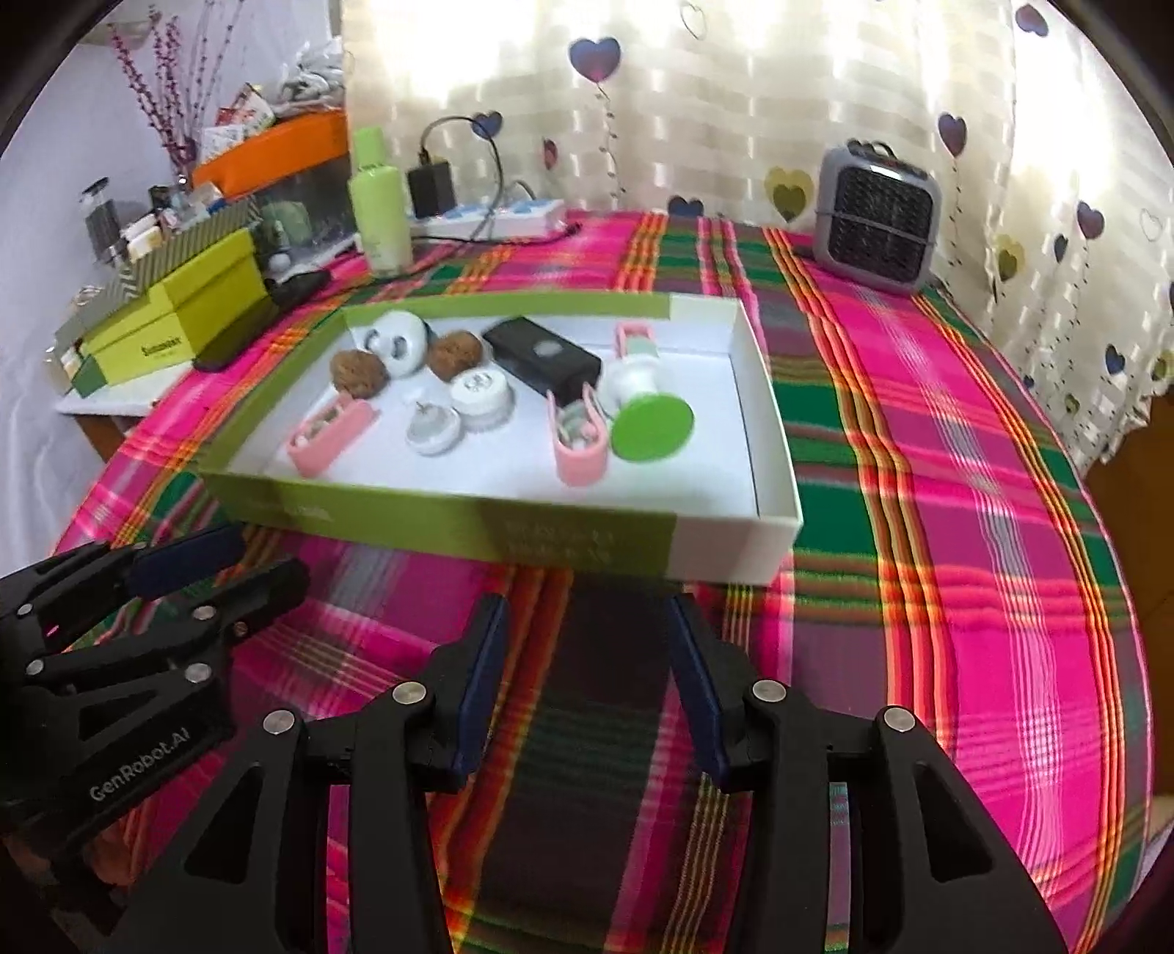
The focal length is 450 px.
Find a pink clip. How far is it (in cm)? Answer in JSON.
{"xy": [577, 422], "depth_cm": 18.1}
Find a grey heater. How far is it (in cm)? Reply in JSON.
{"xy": [878, 213], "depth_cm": 27.2}
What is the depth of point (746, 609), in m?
0.139
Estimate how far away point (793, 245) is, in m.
0.395
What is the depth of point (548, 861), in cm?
9.1
